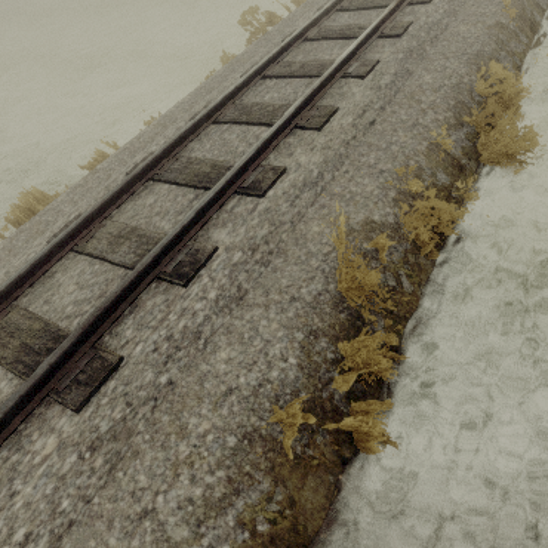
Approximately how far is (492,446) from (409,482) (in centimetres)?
73

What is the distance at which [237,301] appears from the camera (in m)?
4.76

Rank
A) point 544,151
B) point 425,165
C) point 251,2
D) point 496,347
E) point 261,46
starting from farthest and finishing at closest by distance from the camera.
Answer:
point 251,2 → point 261,46 → point 544,151 → point 425,165 → point 496,347

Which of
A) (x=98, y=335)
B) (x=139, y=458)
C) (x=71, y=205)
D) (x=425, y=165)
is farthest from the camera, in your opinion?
(x=71, y=205)

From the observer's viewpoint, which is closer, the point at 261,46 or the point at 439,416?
the point at 439,416

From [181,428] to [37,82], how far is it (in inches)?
608

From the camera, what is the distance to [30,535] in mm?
3799

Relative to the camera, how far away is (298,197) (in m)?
5.44

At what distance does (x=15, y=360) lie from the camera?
4.97 metres

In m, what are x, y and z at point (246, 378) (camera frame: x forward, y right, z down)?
(4.13, -0.20, 0.85)

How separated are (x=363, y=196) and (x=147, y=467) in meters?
3.30

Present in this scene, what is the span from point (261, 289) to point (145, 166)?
2.90 metres

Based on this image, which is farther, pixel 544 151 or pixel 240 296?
pixel 544 151

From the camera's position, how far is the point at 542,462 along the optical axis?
3576mm

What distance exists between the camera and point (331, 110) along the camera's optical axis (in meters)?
6.35

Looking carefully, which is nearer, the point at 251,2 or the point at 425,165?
the point at 425,165

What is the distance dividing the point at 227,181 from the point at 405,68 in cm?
345

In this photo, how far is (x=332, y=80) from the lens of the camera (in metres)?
6.90

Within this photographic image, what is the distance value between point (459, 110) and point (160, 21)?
15.1 metres

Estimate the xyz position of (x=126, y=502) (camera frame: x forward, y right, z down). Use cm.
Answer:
(378, -103, 163)

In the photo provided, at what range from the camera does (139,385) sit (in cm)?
434

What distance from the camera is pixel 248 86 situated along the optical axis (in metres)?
7.71

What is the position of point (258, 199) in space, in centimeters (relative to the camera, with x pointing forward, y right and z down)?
(556, -16, -90)
